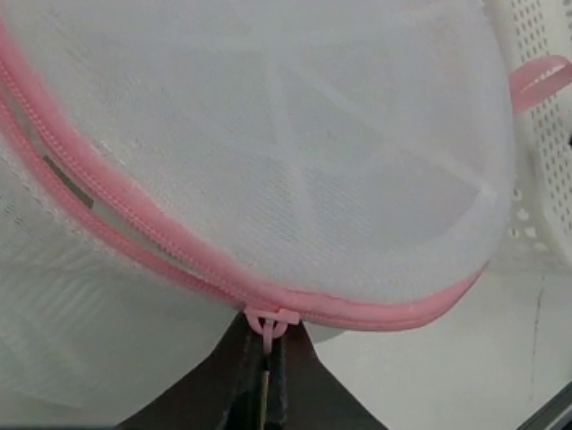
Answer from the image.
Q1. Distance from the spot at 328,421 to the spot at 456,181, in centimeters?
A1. 8.8 cm

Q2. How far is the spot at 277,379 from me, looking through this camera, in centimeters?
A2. 9.8 cm

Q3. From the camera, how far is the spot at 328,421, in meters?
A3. 0.080 m

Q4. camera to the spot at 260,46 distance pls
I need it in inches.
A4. 5.3 in

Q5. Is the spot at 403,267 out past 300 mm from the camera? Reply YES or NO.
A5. NO

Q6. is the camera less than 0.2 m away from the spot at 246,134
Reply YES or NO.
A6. YES

